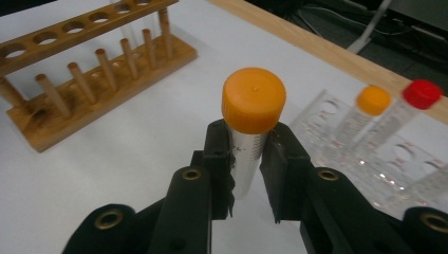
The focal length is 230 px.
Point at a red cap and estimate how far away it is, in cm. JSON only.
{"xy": [422, 93], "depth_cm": 15.9}
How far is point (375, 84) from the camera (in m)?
0.388
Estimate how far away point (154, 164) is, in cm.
25.1
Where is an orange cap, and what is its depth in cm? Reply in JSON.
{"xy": [254, 92], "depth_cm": 6.0}
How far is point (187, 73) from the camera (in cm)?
34.1
